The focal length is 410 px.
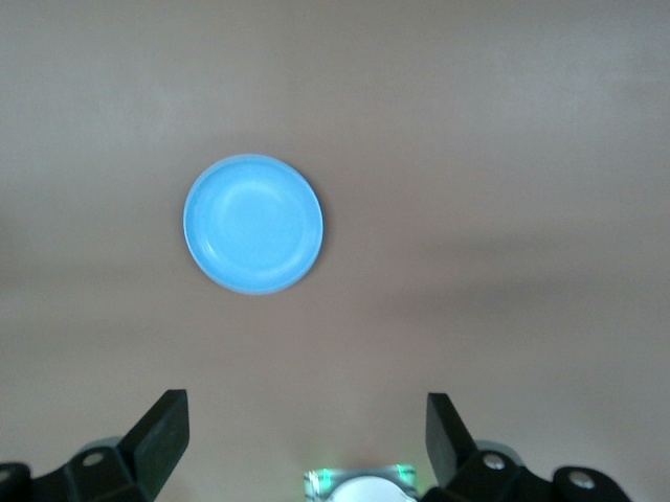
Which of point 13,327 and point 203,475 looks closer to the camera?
point 13,327

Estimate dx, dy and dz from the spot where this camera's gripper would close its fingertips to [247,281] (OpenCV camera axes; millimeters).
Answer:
(-125, -16, 449)

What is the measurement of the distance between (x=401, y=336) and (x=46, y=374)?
58.0 centimetres

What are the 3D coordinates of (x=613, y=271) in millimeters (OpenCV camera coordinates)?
(440, 30, 640)

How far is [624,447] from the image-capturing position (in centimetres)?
71.8

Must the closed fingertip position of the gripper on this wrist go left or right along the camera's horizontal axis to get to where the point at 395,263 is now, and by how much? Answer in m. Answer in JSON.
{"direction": "right", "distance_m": 0.099}

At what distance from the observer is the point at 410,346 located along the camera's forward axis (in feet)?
2.166

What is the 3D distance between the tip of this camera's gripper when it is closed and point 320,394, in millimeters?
543

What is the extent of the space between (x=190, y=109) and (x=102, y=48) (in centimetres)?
13.7

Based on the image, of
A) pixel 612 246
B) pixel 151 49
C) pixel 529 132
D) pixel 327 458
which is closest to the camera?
pixel 151 49

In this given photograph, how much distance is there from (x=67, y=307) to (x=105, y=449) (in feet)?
2.068

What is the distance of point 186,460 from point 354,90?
0.668 metres

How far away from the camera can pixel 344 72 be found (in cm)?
55.9

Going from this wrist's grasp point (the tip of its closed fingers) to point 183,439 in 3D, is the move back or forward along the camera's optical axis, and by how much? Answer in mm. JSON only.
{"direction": "back", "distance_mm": 19}

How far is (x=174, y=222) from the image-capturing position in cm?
60.1

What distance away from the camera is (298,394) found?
675 mm

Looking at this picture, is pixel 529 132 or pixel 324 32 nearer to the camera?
pixel 324 32

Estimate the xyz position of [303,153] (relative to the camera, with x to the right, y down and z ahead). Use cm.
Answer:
(-5.0, -14.3, 58.3)

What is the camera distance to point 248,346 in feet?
2.138

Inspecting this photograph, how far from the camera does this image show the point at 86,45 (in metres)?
0.541

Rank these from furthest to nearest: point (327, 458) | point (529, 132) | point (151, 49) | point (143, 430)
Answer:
1. point (327, 458)
2. point (529, 132)
3. point (151, 49)
4. point (143, 430)

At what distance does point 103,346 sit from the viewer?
0.645 m

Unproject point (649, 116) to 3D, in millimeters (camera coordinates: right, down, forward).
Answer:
(455, -199, 586)

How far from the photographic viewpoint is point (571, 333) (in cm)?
66.2

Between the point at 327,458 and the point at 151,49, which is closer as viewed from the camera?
the point at 151,49

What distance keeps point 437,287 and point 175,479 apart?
566mm

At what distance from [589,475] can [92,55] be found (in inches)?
26.66
